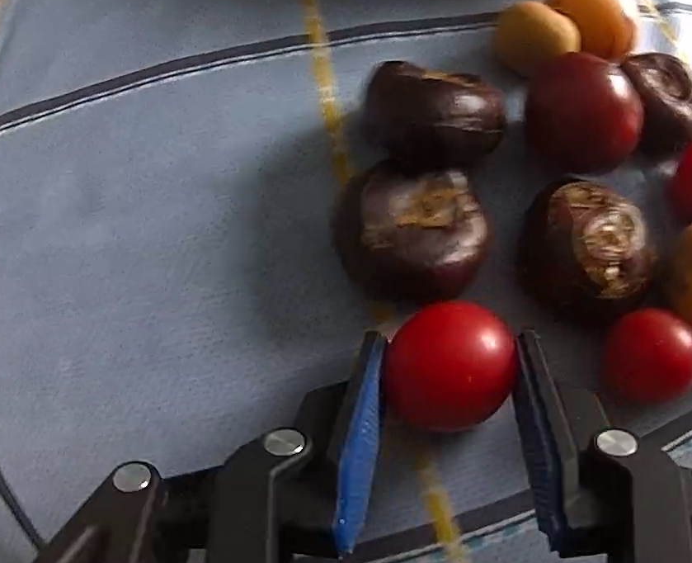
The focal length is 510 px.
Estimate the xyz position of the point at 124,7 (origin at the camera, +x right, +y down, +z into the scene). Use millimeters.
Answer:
(-100, -109, 177)

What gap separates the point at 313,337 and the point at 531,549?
0.08 meters

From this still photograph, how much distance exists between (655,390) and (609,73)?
0.302 ft

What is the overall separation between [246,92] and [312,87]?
23 millimetres

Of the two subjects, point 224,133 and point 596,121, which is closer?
point 596,121

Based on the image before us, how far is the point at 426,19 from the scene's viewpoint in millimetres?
173

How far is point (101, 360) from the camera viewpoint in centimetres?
13.5

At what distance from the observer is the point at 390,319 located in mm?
138

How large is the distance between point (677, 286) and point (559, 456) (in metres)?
0.07

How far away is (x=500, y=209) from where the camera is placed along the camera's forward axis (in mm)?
147

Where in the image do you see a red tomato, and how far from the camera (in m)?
(451, 364), 0.106 m

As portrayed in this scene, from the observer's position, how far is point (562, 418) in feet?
0.27

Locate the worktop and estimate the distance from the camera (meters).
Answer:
(84, 92), 0.164 meters

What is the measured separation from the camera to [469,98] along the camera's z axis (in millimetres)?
128

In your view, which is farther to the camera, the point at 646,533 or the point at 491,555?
the point at 491,555

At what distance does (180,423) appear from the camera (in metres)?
0.13

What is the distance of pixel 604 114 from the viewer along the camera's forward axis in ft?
0.41

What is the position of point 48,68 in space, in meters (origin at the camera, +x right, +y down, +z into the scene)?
(-0.126, -0.079, 0.168)
